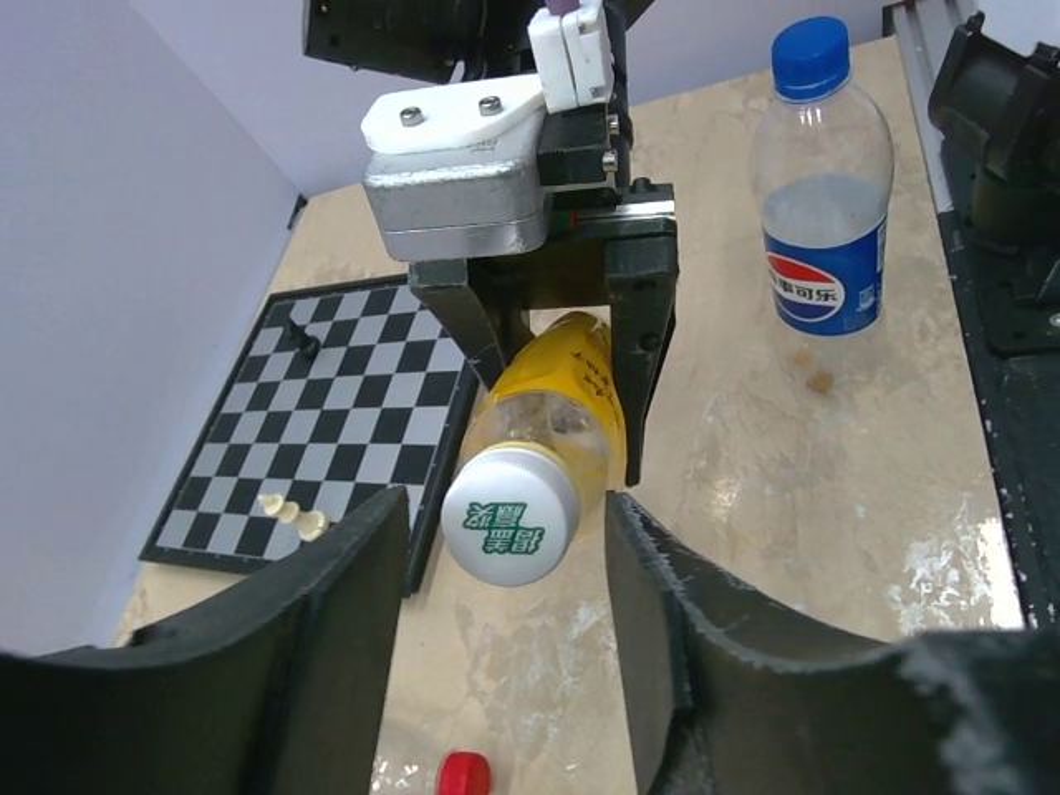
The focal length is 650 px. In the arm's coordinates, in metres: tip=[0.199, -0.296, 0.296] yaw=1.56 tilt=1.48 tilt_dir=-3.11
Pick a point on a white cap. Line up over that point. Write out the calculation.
White cap: at (514, 505)
Where the gripper would land: (504, 509)
Offset right in the picture ≈ 0.003 m
Offset up in the picture ≈ -0.001 m
Picture right, in the arm's axes = (cos(yaw), sin(yaw)) = (cos(1.56), sin(1.56)) = (0.011, 1.000)
Picture up, in the arm's axes = (-sin(yaw), cos(yaw)) = (-1.000, 0.011)
Move = offset right · picture right + offset up · picture up = 0.003 · (0.011, 1.000) + (-0.001) · (-1.000, 0.011) = (0.001, 0.003) m
Target = tip + move = (0.199, -0.296) + (0.001, 0.003) = (0.200, -0.293) m
Distance to move = √(0.001² + 0.003²) = 0.003 m
Lined up already (within 0.02 m)? 0.003 < 0.02, so yes
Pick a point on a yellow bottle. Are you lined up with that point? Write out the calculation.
Yellow bottle: at (542, 456)
Where the gripper would land: (504, 509)
Offset right in the picture ≈ 0.010 m
Offset up in the picture ≈ 0.012 m
Picture right, in the arm's axes = (cos(yaw), sin(yaw)) = (cos(1.56), sin(1.56)) = (0.011, 1.000)
Picture up, in the arm's axes = (-sin(yaw), cos(yaw)) = (-1.000, 0.011)
Move = offset right · picture right + offset up · picture up = 0.010 · (0.011, 1.000) + 0.012 · (-1.000, 0.011) = (-0.012, 0.010) m
Target = tip + move = (0.199, -0.296) + (-0.012, 0.010) = (0.187, -0.286) m
Distance to move = √((-0.012)² + 0.010²) = 0.016 m
Lined up (within 0.02 m)? 0.016 < 0.02, so yes
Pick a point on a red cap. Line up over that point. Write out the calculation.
Red cap: at (466, 769)
Where the gripper would land: (504, 509)
Offset right in the picture ≈ -0.146 m
Offset up in the picture ≈ -0.022 m
Picture right, in the arm's axes = (cos(yaw), sin(yaw)) = (cos(1.56), sin(1.56)) = (0.011, 1.000)
Picture up, in the arm's axes = (-sin(yaw), cos(yaw)) = (-1.000, 0.011)
Move = offset right · picture right + offset up · picture up = -0.146 · (0.011, 1.000) + (-0.022) · (-1.000, 0.011) = (0.020, -0.146) m
Target = tip + move = (0.199, -0.296) + (0.020, -0.146) = (0.219, -0.442) m
Distance to move = √(0.020² + (-0.146)²) = 0.147 m
Lined up already (within 0.02 m)? 0.147 ≥ 0.02, so no
